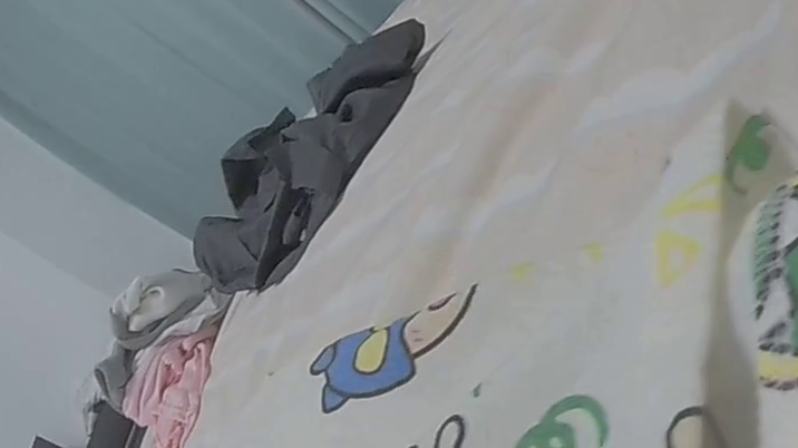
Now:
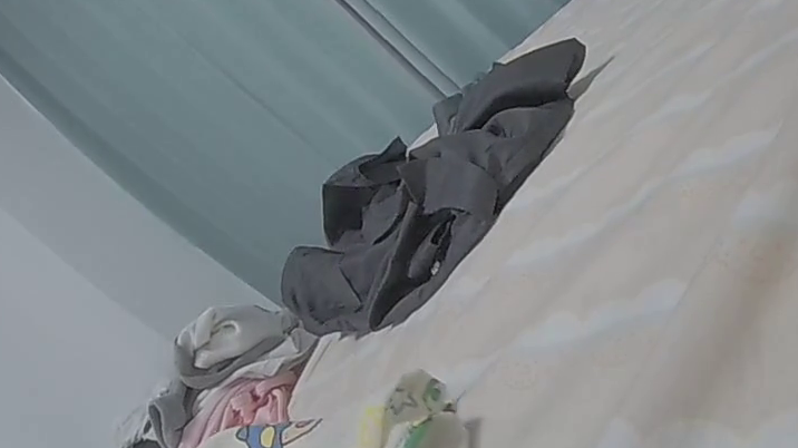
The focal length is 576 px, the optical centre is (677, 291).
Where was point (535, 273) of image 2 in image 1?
[344, 248]
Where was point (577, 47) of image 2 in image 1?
[417, 27]
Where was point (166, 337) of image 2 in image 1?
[105, 306]
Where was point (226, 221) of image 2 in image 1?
[162, 179]
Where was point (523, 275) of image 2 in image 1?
[339, 248]
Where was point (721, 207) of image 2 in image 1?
[425, 205]
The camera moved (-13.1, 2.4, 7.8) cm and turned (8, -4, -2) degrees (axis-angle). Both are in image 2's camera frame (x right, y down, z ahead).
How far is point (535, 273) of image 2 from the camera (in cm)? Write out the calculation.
Same point in image 1: (344, 248)
Lens distortion: too large to triangulate
Depth by eye ≈ 31.4 cm
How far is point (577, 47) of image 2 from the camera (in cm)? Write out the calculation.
Same point in image 1: (417, 27)
Lens distortion: too large to triangulate
Depth by eye ≈ 52.4 cm
